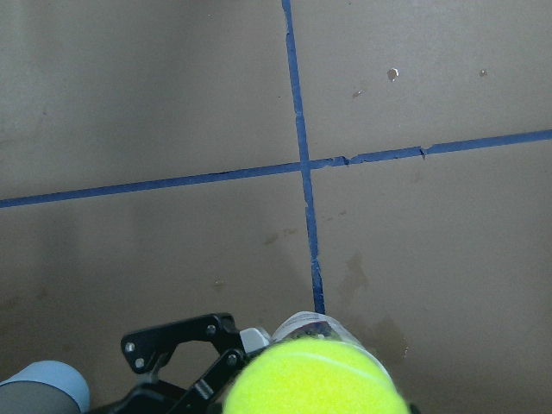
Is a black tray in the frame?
No
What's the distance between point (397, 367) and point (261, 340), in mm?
Approximately 235mm
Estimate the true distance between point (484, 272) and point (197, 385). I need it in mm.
Approximately 315mm
